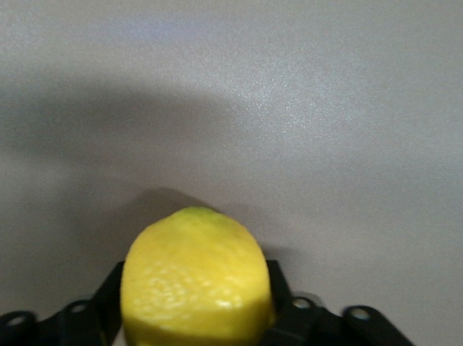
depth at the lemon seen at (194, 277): 10 cm
